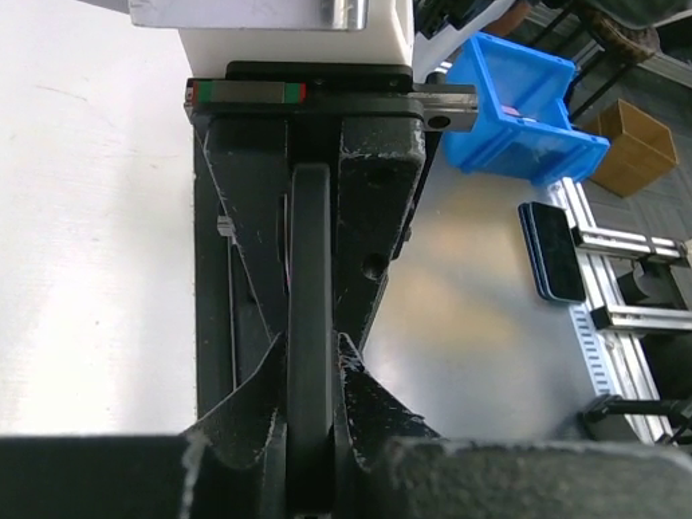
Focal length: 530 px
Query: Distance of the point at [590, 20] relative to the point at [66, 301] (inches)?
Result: 76.7 inches
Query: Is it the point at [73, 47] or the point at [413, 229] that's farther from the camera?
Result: the point at [413, 229]
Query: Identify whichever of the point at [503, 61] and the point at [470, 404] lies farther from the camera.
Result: the point at [503, 61]
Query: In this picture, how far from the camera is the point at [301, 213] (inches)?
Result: 4.7 inches
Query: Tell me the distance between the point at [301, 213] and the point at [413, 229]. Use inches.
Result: 21.4 inches
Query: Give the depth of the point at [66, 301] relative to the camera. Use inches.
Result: 16.7 inches
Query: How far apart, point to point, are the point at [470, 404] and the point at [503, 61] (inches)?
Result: 19.3 inches
